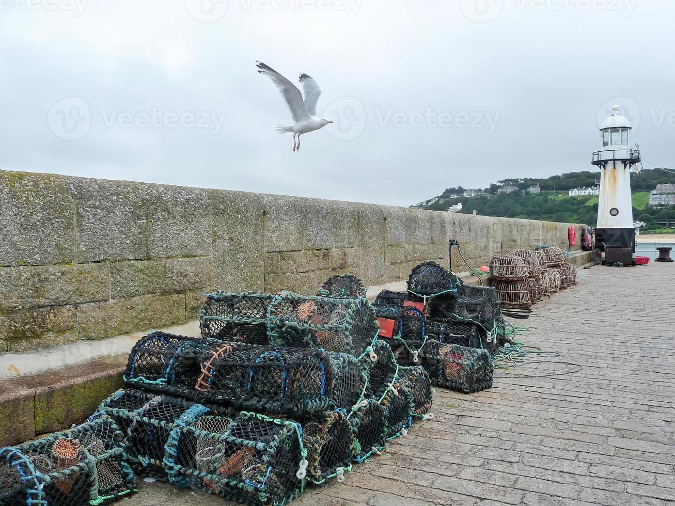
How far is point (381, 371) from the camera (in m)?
3.592
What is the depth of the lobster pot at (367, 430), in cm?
318.8
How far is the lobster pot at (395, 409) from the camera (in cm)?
349.4
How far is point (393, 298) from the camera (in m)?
5.723
